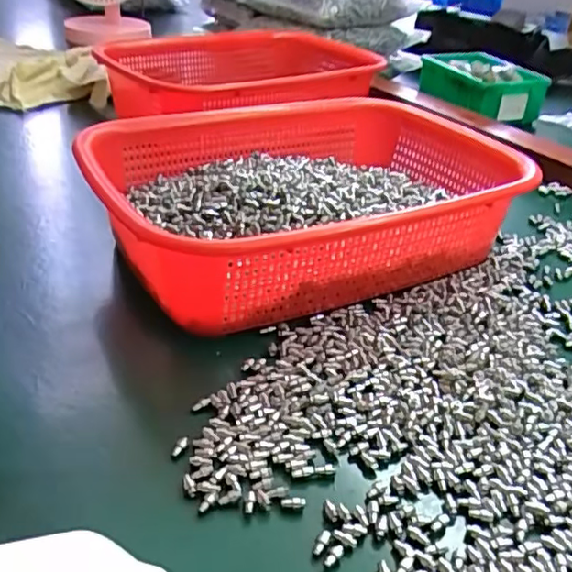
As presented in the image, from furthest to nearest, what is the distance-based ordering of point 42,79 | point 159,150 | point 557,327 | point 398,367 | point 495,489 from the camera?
point 42,79, point 159,150, point 557,327, point 398,367, point 495,489

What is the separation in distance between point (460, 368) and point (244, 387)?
11.8cm

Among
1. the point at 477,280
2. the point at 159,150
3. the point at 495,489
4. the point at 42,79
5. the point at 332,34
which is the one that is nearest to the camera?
the point at 495,489

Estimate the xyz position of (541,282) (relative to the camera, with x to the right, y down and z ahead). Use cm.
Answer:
(17.8, -0.2, 42.5)

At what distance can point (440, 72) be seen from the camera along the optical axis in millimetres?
763

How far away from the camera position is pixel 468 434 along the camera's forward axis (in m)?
0.295

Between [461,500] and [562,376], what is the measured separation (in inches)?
4.47

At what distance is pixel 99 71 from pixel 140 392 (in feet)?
1.518

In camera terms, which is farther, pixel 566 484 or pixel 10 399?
pixel 10 399

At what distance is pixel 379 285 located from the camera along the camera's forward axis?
0.384 m

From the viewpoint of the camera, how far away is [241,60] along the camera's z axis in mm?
707

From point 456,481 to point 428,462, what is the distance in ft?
0.047

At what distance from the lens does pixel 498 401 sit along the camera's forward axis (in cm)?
30.8

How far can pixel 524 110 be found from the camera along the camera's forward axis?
0.733 meters

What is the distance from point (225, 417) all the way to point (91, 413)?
0.223 feet

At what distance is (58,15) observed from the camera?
1.239m

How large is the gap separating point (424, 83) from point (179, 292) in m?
0.601

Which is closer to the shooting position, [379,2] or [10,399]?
[10,399]

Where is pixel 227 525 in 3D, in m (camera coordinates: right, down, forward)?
(-0.024, 0.099, 0.252)

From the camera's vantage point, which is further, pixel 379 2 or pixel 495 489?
pixel 379 2

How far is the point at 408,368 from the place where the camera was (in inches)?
13.14

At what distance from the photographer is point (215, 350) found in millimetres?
345

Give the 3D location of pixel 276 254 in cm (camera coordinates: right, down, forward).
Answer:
(-0.5, -1.7, 32.0)
